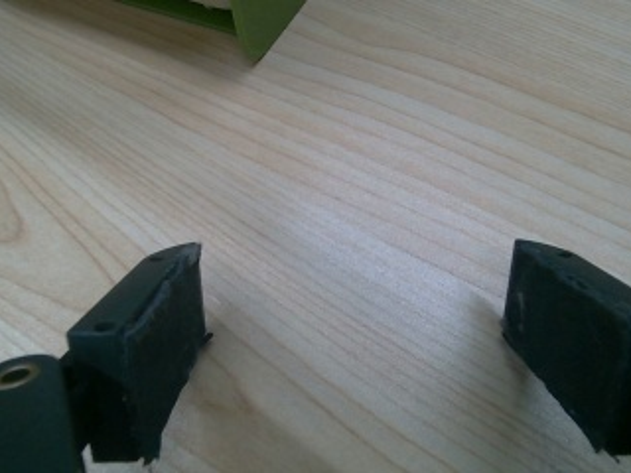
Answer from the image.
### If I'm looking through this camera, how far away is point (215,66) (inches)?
5.9 inches

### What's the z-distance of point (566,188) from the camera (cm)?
12.5 centimetres

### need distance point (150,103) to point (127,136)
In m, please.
0.015 metres

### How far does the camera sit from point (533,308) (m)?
0.079 metres

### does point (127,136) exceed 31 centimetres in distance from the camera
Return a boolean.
False

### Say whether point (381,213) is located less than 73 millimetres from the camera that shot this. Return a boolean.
False

